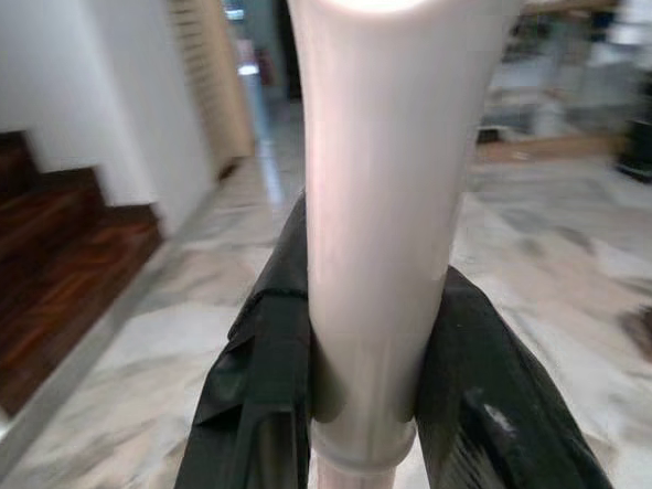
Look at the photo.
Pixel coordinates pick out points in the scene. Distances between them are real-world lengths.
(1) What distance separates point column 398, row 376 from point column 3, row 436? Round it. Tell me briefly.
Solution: Looks like 47 inches.
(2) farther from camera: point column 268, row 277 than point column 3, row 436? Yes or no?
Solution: No.
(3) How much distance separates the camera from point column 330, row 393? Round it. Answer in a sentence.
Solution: That's 3 inches.
